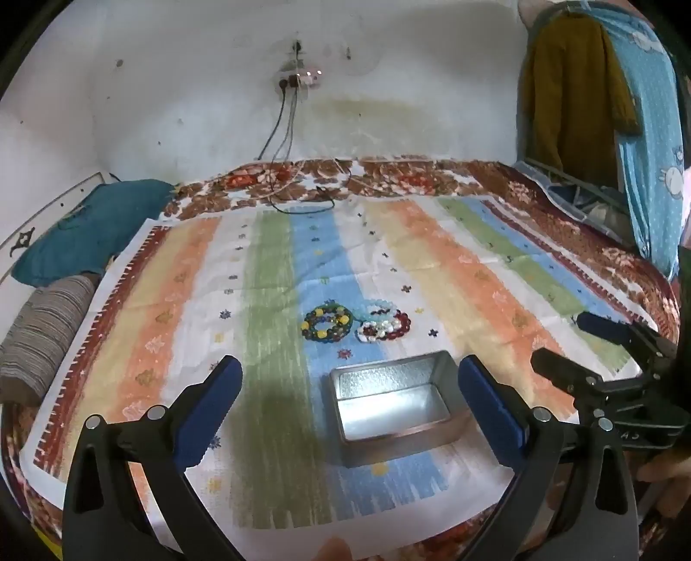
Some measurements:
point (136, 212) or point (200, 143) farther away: point (200, 143)
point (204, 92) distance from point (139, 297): 86.3 centimetres
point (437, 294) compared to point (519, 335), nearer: point (519, 335)
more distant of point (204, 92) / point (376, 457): point (204, 92)
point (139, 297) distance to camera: 44.8 centimetres
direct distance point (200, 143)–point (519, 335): 123.8 centimetres
